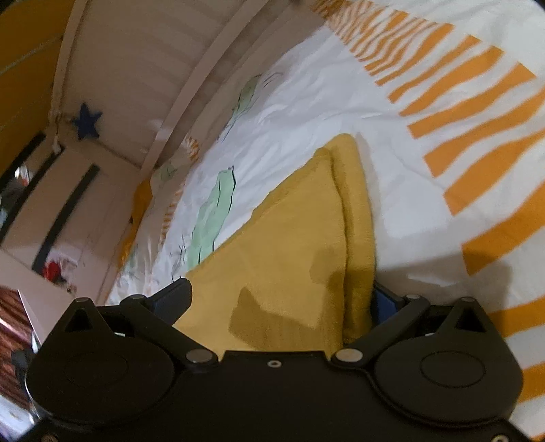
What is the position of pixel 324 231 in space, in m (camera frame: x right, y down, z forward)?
(0.027, 0.004, 0.144)

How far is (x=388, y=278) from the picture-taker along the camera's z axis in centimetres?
10.6

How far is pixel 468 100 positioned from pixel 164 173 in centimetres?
125.1

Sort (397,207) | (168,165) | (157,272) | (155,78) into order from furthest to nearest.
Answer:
(168,165), (155,78), (157,272), (397,207)

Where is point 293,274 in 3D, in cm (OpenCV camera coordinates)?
(1.0, 3.1, 15.4)

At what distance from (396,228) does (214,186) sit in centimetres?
47.1

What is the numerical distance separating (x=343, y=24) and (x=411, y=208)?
16.13 inches

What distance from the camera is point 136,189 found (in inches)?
48.16

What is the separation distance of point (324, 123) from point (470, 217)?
0.177m

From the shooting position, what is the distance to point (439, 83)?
0.121 metres

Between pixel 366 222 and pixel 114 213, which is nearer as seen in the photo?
pixel 366 222

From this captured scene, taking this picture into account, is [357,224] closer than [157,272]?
Yes

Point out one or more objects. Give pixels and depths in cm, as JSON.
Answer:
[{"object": "blue star", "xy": [87, 123], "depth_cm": 102.3}]

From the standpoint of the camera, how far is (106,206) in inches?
43.25

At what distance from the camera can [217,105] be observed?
92.3 centimetres

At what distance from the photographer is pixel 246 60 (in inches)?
31.60

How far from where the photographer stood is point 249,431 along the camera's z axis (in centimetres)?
3.5

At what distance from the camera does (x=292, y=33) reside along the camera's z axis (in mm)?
635
